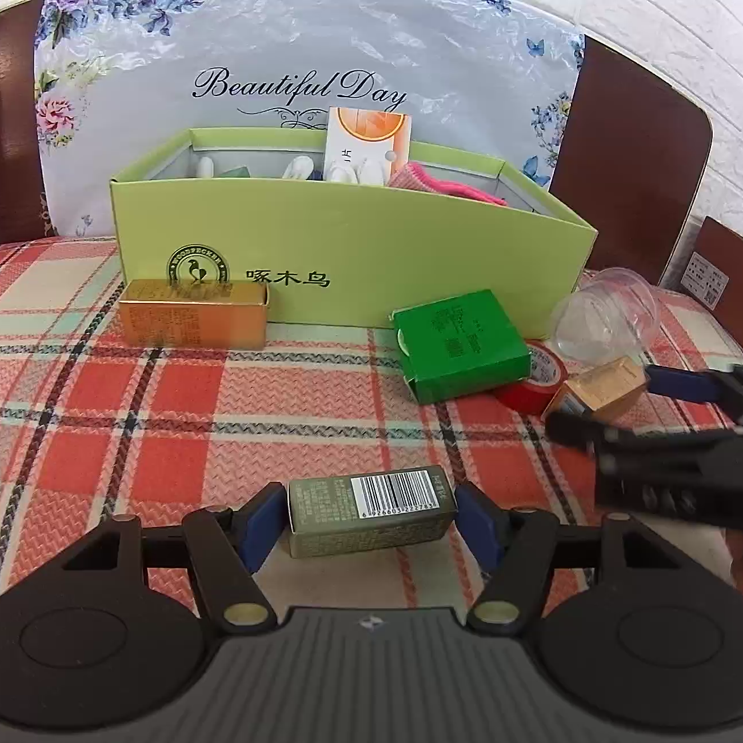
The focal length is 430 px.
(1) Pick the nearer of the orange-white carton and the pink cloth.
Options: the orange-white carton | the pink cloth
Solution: the pink cloth
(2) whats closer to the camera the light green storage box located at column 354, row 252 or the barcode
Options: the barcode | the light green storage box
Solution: the barcode
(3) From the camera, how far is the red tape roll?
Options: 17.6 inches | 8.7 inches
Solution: 8.7 inches
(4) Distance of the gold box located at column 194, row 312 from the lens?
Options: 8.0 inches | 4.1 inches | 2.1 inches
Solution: 8.0 inches
